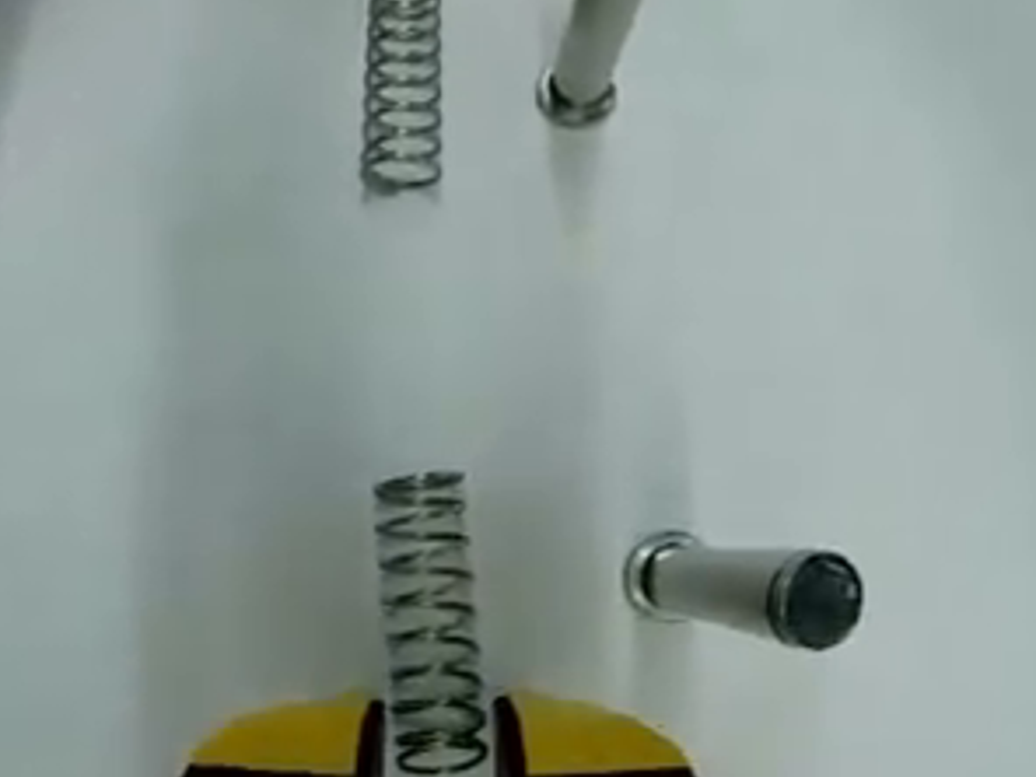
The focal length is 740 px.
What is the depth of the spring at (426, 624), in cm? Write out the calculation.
True size: about 1.5 cm
Edge pixels: (385, 628), (473, 620)
Apparent size = sqrt((473 - 385)^2 + (628 - 620)^2) = 88 px
Distance = focal length * true size / apparent size = 740 * 1.5 / 88 = 12.6 cm
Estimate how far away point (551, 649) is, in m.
0.123
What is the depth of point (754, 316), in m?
0.137
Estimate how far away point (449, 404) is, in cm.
13.3
